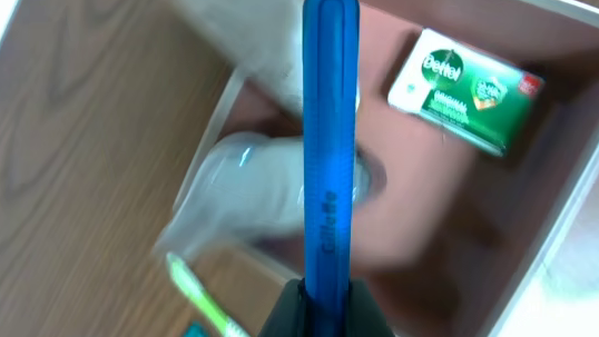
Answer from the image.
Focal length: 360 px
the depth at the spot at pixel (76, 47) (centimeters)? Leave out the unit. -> 37.7
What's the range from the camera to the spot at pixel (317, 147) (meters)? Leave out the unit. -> 0.070
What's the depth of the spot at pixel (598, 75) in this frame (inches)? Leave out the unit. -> 8.0
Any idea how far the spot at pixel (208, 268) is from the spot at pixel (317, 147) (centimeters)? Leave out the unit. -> 27.9
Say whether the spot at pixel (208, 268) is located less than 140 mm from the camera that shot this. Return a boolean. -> False
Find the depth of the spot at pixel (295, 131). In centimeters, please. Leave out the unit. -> 30.2
